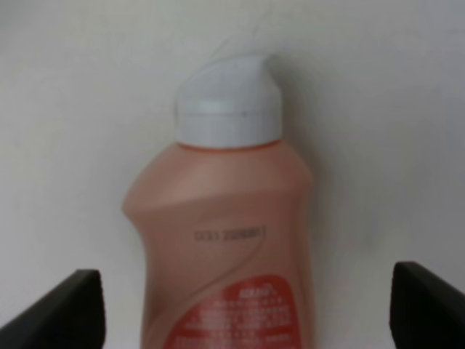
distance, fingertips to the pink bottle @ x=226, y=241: 1.7 centimeters.
